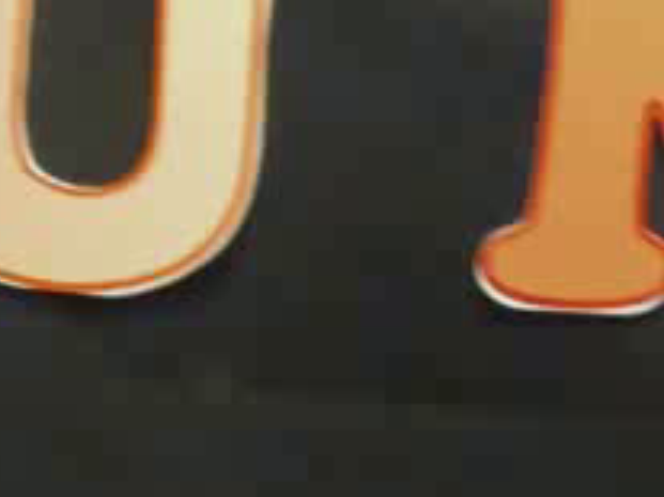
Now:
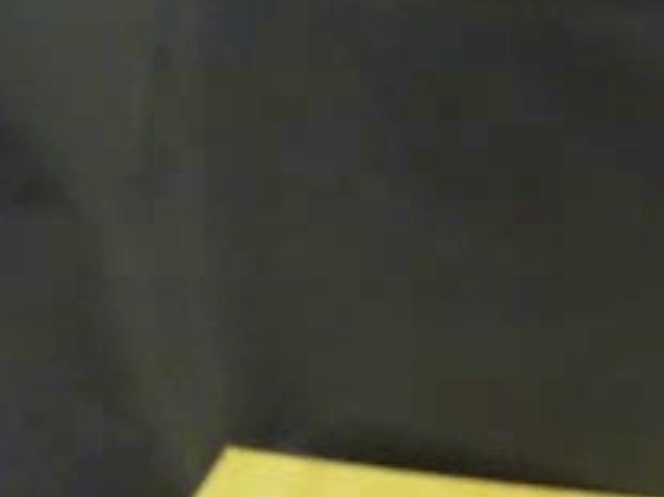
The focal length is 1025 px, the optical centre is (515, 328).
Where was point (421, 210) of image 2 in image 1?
out of view
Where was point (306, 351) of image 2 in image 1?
out of view
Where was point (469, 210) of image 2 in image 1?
out of view
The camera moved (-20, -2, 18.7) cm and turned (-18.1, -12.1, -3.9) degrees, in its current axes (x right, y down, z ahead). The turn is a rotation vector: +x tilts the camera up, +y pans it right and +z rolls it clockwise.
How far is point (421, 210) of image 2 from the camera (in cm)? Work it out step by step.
In image 1: out of view, so can't triangulate
Depth by eye ≈ 55.5 cm
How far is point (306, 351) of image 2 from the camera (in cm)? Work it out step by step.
In image 1: out of view, so can't triangulate
Depth by eye ≈ 61.4 cm
